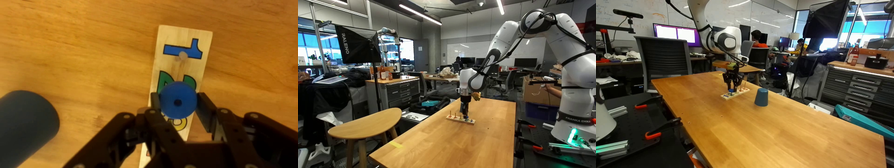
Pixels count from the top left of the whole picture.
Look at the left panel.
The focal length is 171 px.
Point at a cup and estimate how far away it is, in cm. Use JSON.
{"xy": [25, 126], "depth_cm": 17.6}
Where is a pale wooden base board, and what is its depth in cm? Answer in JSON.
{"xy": [186, 38], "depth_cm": 17.4}
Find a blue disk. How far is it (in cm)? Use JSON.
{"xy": [178, 92], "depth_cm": 16.2}
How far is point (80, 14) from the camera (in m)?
0.175
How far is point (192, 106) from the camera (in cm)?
16.3
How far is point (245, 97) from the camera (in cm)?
19.9
